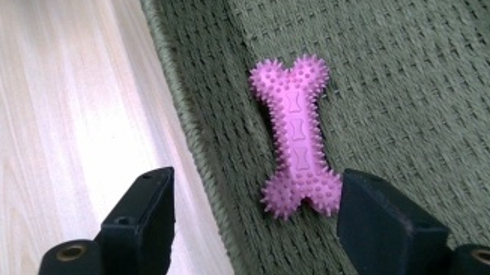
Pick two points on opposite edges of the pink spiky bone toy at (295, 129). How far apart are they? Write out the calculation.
True size: about 9.6 cm
Edges: (289, 67), (303, 200)
Size in pixels = sqrt((303 - 289)^2 + (200 - 67)^2) = 134 px
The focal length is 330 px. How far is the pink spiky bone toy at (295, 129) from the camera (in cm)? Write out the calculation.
Distance from the camera = focal length * true size / size in pixels = 330 * 9.6 / 134 = 23.6 cm
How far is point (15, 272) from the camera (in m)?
0.27
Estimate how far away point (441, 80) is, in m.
0.25
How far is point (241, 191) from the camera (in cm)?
24.8
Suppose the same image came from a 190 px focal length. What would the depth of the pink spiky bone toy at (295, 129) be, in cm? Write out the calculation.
Distance from the camera = focal length * true size / size in pixels = 190 * 9.6 / 134 = 13.6 cm
